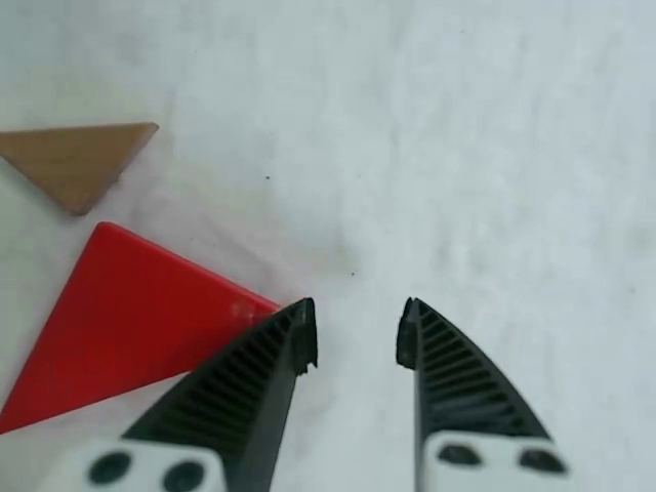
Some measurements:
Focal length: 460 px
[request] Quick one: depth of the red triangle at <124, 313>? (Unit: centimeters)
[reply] 14.2
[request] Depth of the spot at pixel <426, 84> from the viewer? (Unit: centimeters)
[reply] 15.6
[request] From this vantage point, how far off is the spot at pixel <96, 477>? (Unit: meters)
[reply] 0.072
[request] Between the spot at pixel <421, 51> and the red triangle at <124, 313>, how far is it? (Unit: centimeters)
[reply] 12.8
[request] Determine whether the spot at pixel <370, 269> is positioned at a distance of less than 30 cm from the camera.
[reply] yes
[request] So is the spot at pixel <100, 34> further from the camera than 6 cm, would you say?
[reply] yes
